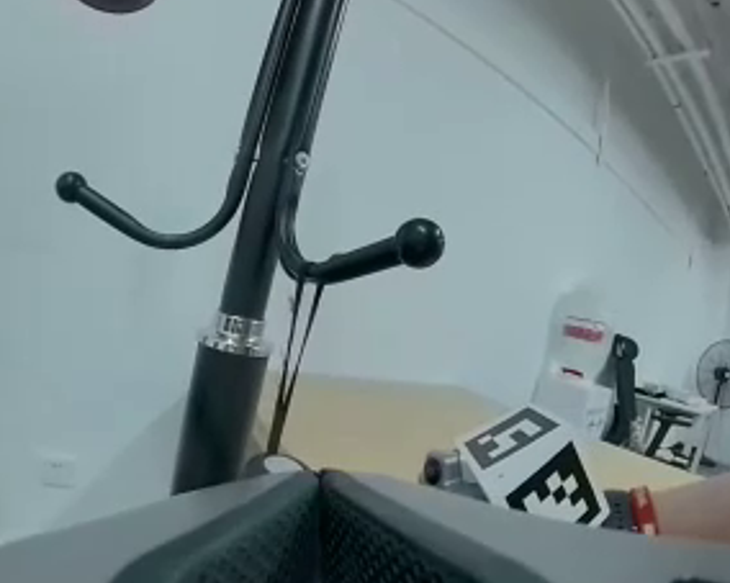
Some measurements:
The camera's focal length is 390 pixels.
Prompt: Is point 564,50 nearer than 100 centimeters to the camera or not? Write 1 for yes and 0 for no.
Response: 0

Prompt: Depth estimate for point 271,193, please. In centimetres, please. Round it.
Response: about 24 centimeters

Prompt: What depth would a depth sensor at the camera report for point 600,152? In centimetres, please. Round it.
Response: about 211 centimeters

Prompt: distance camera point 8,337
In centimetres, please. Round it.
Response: about 76 centimeters

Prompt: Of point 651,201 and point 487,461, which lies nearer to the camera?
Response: point 487,461

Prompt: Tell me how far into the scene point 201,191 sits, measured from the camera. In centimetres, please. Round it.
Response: about 99 centimeters

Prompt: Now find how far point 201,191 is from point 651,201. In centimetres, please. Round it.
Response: about 308 centimeters

